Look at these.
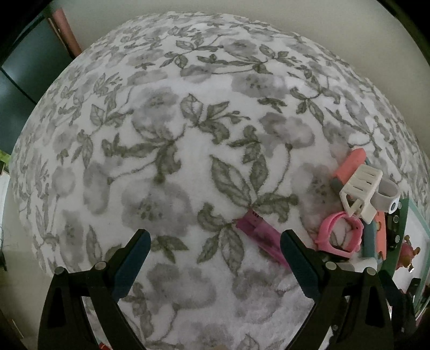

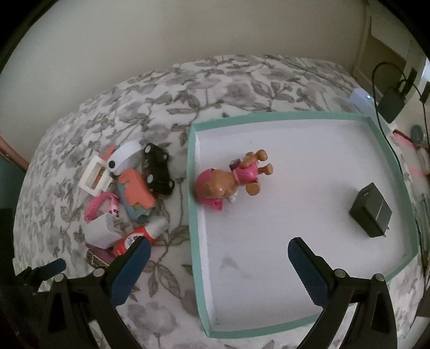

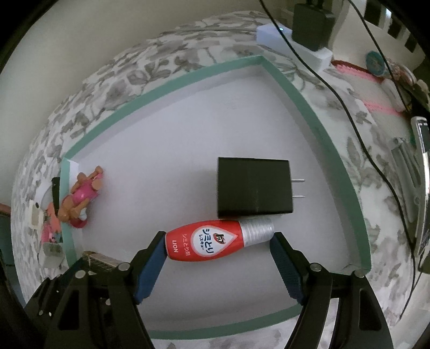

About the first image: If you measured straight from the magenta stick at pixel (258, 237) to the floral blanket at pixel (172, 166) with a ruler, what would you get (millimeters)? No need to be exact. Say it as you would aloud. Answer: one hundred four millimetres
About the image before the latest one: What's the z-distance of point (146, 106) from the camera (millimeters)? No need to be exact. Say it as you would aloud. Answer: two hundred seventy-eight millimetres
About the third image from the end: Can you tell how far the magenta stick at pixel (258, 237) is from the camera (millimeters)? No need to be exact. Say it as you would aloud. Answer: one hundred thirty-three millimetres
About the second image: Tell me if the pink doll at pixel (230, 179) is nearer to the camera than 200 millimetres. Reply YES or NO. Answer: YES
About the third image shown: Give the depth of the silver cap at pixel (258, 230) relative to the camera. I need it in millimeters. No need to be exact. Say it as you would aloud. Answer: one hundred six millimetres
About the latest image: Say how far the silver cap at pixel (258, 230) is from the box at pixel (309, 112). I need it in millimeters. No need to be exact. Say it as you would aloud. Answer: one hundred eight millimetres
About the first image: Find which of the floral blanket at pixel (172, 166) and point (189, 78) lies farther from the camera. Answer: point (189, 78)
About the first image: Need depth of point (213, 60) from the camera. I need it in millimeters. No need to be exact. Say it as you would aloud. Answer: one hundred ninety-eight millimetres
